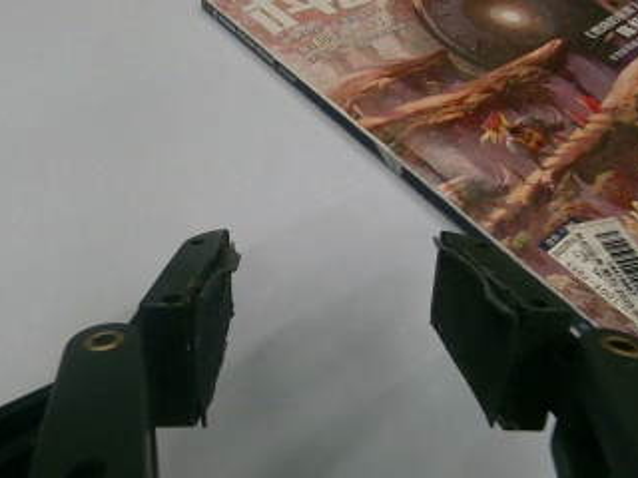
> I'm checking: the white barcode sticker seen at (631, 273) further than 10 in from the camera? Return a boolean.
false
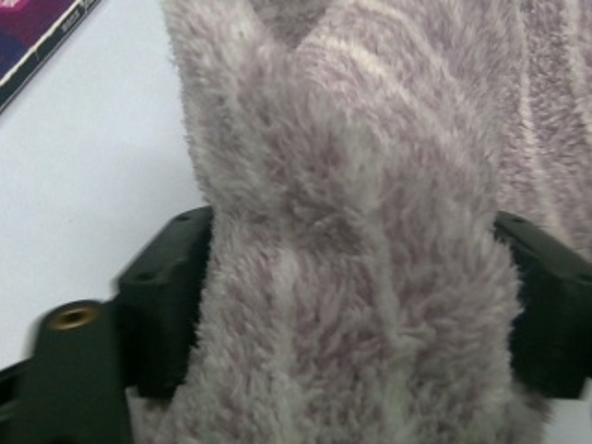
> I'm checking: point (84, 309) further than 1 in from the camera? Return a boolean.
true
